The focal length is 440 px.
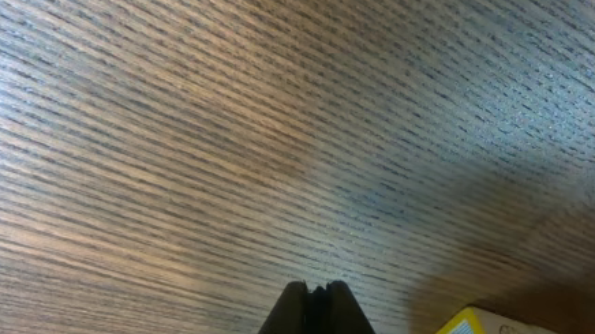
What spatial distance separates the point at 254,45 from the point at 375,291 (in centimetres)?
8.4

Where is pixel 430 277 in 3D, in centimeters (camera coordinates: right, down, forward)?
(4.0, 3.3, 13.3)

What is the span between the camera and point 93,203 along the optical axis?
10.5 centimetres

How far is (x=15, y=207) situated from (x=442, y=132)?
99 mm

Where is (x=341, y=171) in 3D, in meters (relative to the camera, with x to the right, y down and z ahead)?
(0.011, 0.001, 0.106)

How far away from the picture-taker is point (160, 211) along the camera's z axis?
108 millimetres

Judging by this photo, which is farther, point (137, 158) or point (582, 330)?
point (582, 330)

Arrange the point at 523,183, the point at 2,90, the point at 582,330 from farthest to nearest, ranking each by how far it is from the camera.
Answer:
the point at 582,330
the point at 523,183
the point at 2,90

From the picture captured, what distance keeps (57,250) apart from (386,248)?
8.4 cm

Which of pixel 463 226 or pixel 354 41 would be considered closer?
pixel 354 41

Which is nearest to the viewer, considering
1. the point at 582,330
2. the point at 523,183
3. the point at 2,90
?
the point at 2,90

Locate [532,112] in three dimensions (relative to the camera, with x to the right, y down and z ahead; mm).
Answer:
(56, -13, 102)

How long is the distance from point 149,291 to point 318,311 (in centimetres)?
5.9

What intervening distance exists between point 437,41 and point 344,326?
0.058 m

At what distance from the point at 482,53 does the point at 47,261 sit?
0.114 meters

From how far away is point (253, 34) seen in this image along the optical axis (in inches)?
3.35

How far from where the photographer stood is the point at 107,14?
0.081 metres

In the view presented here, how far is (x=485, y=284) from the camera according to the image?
0.138 metres

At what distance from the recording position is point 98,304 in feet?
0.409

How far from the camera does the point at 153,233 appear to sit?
11.2 cm

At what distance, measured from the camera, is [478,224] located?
0.400 feet

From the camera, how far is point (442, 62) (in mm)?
92

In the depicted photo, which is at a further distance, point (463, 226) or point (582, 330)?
point (582, 330)
